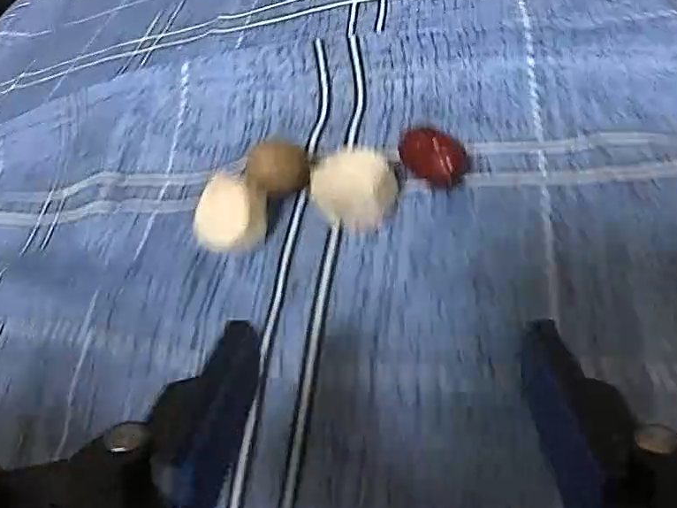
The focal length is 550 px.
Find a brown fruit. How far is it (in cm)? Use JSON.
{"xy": [277, 166], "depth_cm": 18.6}
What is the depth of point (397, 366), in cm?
14.5
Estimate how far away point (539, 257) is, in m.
0.155
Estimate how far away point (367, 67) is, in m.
0.229
